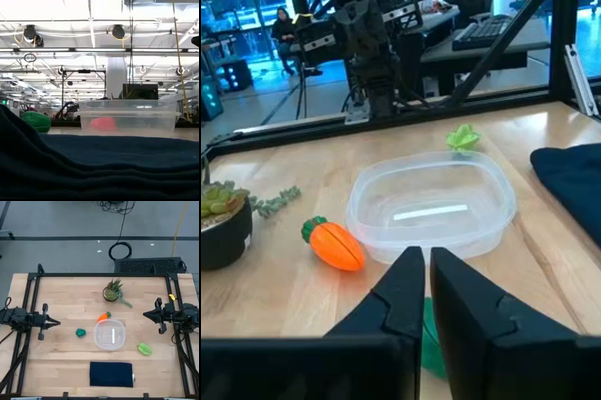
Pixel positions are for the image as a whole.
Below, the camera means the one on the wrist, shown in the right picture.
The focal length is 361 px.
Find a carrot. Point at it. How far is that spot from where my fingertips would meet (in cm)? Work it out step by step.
Where the fingertips would meet: at (429, 266), depth ≈ 11.0 cm
Carrot: at (334, 245), depth ≈ 35.4 cm
Ahead = object depth - fingertip depth = 35.4 - 11.0 = 24.4 cm
Right of the fingertips ≈ -7.0 cm
Down from the fingertips ≈ 2.1 cm
Straight-line distance = √(ahead² + right² + down²) = √(24.4² + (-7.0)² + 2.1²) = 25.5 cm
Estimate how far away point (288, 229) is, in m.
0.455
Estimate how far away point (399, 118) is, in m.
0.744
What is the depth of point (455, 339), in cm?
8.0
